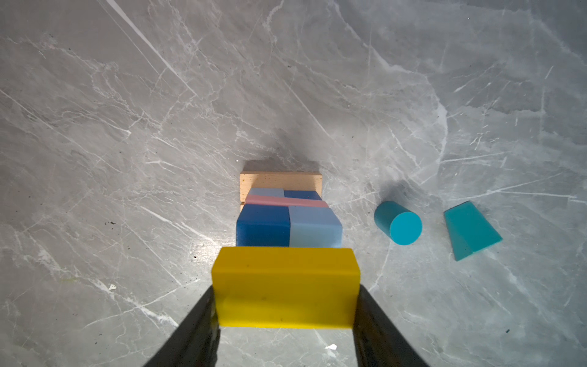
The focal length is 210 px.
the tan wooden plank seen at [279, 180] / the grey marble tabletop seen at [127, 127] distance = 14.5 centimeters
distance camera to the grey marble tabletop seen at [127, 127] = 18.7 centimeters
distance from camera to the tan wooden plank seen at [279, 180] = 18.6 centimeters
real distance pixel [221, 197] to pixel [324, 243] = 12.3 centimeters
